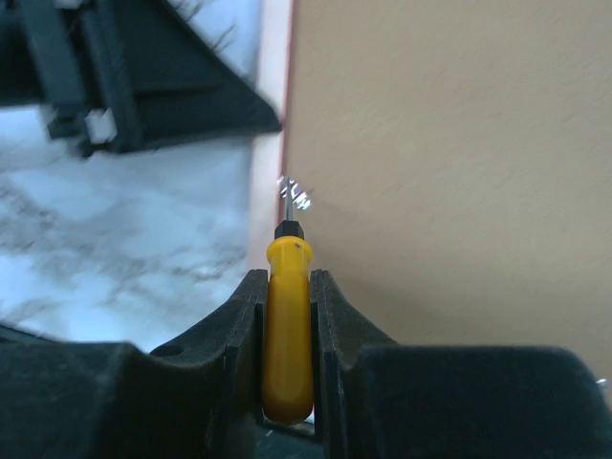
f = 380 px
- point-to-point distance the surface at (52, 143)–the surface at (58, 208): 4.1 cm
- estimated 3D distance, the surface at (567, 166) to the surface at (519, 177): 2.6 cm
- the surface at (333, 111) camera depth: 21.1 cm
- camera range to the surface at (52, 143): 23.2 cm
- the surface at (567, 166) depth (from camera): 20.4 cm
